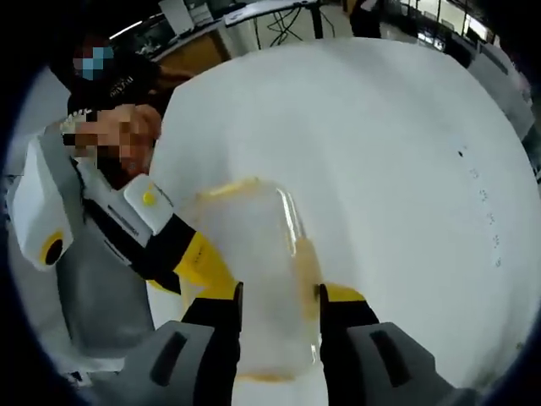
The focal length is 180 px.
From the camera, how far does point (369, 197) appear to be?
196mm

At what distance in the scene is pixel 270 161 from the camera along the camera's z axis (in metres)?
0.24

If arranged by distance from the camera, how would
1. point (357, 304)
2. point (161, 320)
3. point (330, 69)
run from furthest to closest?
point (330, 69) → point (161, 320) → point (357, 304)

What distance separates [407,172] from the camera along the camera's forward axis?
0.19 metres

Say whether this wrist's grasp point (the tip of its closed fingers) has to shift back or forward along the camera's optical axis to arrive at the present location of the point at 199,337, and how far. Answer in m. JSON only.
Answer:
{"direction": "back", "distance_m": 0.080}

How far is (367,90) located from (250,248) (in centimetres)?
33.3

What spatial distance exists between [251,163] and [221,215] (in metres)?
0.08

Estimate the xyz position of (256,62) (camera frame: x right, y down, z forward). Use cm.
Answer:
(-5.6, -37.9, 35.9)

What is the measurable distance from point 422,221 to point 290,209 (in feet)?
0.57

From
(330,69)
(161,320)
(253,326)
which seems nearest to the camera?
(253,326)

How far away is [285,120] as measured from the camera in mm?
261

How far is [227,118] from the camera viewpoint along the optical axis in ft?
0.96

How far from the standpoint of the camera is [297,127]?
251 mm

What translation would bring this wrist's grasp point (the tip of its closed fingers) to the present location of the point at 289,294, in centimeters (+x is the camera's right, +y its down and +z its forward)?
(0.2, 4.4, 5.5)

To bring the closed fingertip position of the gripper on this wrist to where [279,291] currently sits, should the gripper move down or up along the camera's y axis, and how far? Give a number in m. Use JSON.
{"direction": "down", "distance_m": 0.041}

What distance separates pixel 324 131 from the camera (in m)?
0.24

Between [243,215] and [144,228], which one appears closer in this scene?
[144,228]

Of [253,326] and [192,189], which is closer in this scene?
[253,326]

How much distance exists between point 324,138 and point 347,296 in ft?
0.69

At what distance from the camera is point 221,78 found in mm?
364

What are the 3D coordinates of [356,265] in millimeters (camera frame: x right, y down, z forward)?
(87, 66, 177)

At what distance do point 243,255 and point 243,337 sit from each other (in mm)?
108

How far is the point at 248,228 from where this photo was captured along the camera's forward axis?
21.8 cm

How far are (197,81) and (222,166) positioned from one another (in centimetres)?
37.1

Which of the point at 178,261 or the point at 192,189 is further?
the point at 192,189

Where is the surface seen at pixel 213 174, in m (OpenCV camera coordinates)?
(-0.097, -0.047, 0.256)

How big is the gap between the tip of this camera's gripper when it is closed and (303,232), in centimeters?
8.0
